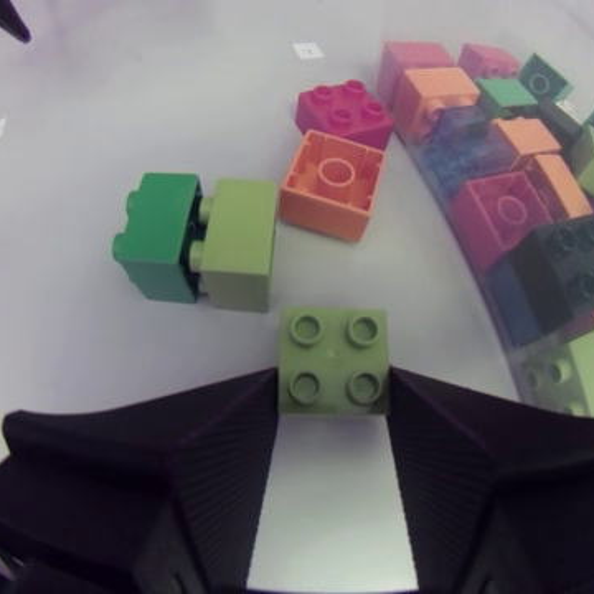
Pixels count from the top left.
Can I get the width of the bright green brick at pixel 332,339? 30 mm.
